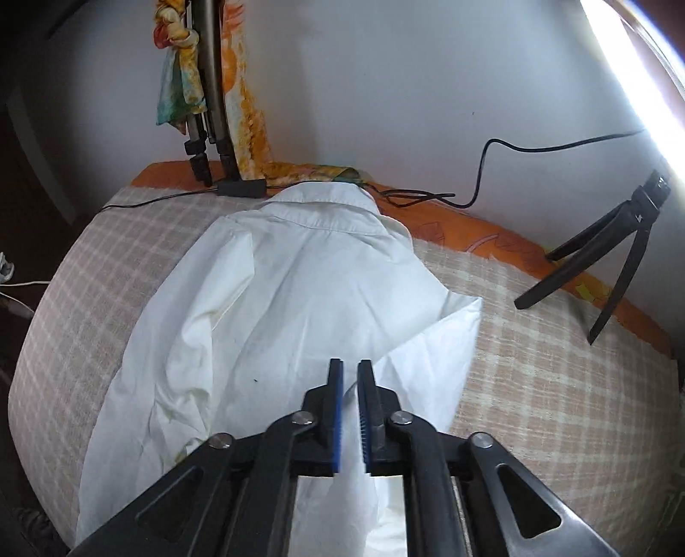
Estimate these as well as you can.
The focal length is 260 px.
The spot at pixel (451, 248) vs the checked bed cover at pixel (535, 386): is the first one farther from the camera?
Yes
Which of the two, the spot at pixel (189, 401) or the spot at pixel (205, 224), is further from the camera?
The spot at pixel (205, 224)
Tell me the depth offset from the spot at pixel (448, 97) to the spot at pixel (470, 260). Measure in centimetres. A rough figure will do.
Approx. 7 cm
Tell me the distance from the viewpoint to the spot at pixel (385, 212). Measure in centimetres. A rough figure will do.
Approx. 28 cm
